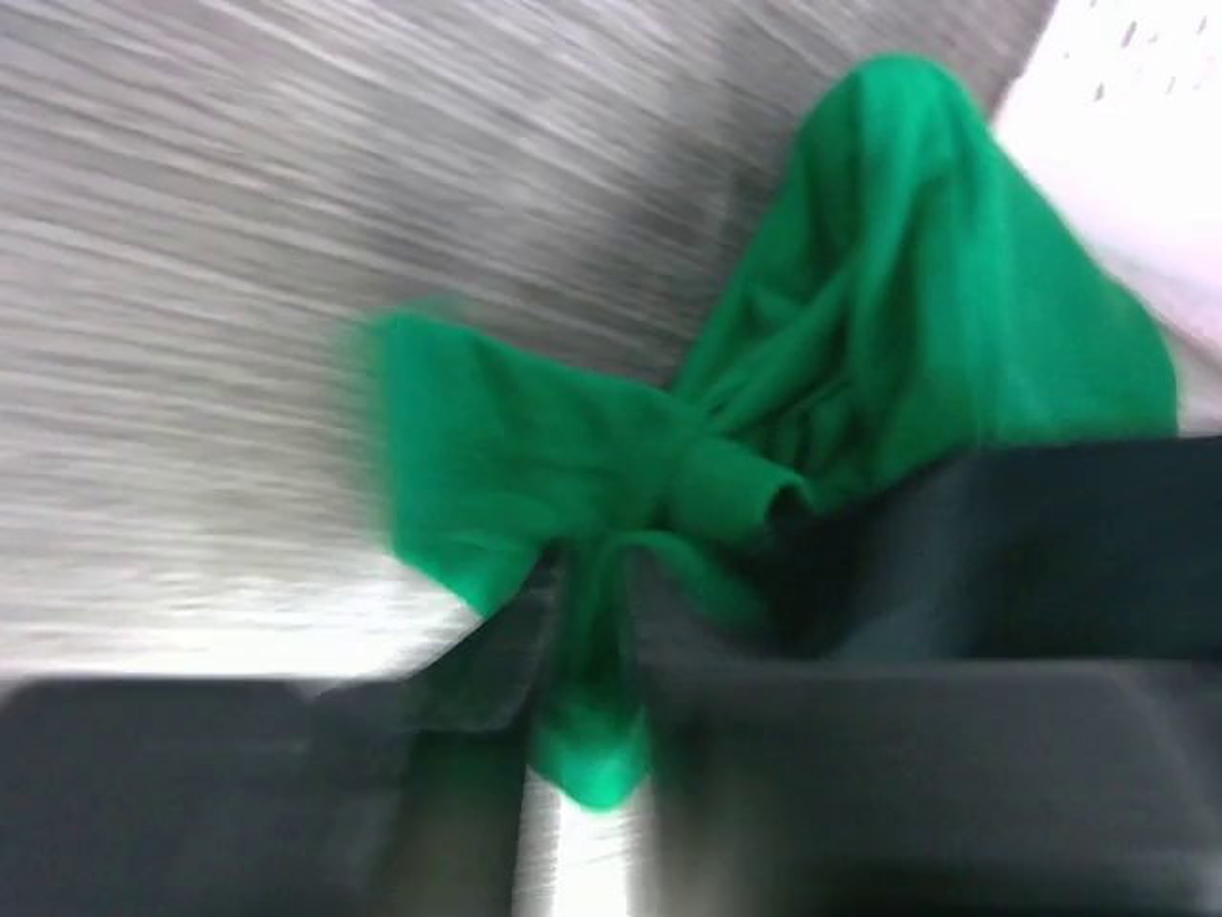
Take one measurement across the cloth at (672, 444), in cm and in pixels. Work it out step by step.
True size ≈ 16.5 cm
Edge pixels: (455, 589), (1041, 199)
Size in the image = √((1041 - 455)² + (589 - 199)²) = 704 px
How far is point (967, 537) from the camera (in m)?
0.137
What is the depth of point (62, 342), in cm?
11.1
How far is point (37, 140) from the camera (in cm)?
10.1
